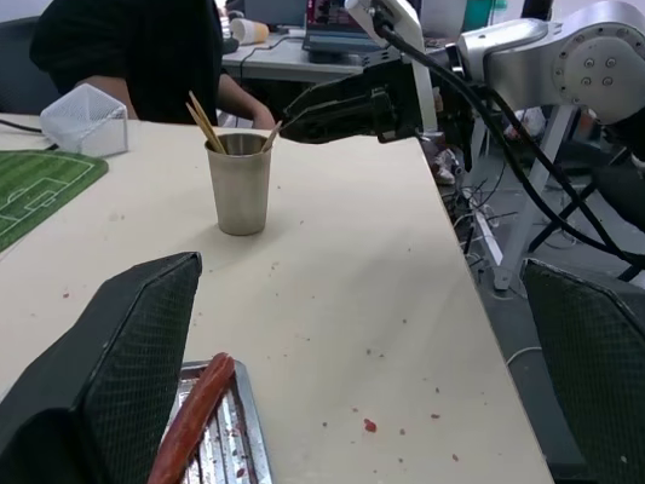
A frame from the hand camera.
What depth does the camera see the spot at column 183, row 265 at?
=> 0.095 meters
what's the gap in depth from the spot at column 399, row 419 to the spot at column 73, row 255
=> 0.128 meters
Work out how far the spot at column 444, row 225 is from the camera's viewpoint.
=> 0.523 meters
